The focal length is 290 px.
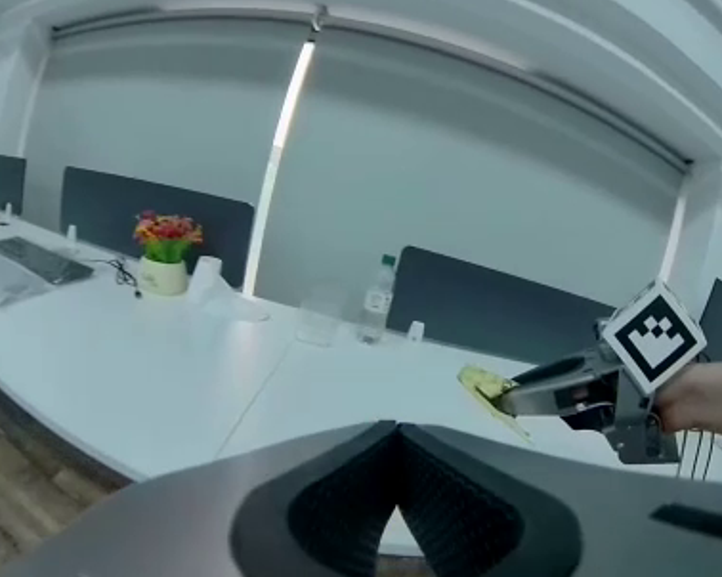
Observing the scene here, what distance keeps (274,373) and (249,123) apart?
950 mm

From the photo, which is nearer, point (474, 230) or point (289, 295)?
point (474, 230)

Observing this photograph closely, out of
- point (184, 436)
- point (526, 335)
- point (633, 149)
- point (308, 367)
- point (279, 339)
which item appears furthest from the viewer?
point (633, 149)

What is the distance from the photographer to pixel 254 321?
2.176ft

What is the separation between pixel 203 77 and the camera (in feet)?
3.13

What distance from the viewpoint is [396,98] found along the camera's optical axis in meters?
0.92

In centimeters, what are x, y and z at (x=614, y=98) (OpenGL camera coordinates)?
(96.4, 75.4, -74.7)

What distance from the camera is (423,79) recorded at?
0.89m

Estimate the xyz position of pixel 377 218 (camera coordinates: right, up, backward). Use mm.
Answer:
(55, 248, -1007)

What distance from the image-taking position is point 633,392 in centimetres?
16.5

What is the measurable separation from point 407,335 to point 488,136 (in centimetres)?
76.7

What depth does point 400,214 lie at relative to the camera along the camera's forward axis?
996mm

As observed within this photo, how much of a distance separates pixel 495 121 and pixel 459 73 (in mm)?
225

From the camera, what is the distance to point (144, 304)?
57.8 cm

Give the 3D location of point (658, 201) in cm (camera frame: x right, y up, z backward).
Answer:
(130.9, 39.3, -86.7)

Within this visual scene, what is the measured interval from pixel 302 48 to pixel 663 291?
1.27 meters

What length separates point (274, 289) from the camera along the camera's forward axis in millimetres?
1102

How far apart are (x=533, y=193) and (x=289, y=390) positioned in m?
1.03

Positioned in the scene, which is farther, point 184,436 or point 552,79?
point 552,79

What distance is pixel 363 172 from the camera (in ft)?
3.21

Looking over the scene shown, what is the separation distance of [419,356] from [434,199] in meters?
0.57

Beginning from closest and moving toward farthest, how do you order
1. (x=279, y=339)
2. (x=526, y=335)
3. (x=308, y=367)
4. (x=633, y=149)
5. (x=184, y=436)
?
(x=184, y=436) < (x=308, y=367) < (x=279, y=339) < (x=526, y=335) < (x=633, y=149)

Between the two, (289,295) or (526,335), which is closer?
(526,335)
